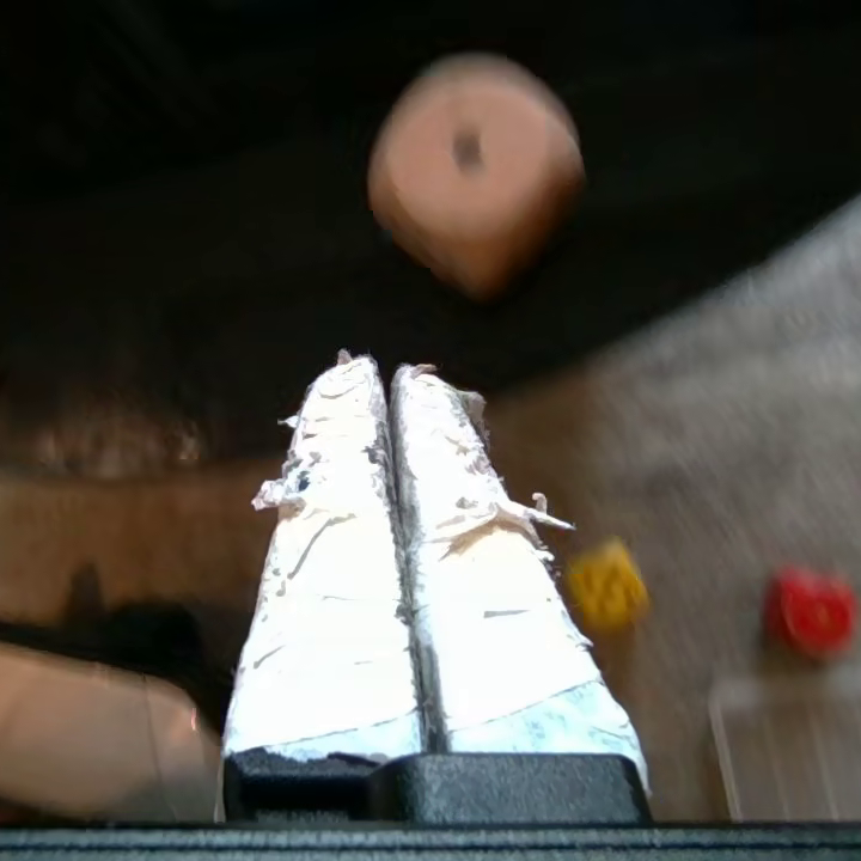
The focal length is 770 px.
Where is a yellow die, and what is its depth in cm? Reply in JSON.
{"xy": [608, 582], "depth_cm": 64.2}
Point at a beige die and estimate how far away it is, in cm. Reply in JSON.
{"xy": [474, 168], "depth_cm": 23.4}
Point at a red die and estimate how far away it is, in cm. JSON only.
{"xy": [811, 612], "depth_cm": 60.0}
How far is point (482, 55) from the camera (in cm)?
28.9
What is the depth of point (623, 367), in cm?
68.7
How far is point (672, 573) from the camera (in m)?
0.65
